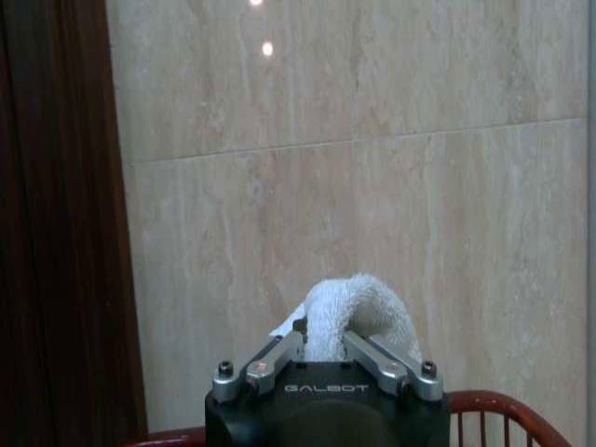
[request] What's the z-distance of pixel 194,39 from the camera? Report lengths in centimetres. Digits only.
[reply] 31.4
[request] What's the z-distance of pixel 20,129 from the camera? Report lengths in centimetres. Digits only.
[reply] 30.0
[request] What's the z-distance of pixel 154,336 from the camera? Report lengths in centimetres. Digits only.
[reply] 33.3
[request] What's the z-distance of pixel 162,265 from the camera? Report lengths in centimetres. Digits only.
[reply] 32.9
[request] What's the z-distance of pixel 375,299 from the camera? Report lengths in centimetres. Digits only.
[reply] 17.6
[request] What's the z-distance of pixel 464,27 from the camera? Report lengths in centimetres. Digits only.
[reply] 31.6
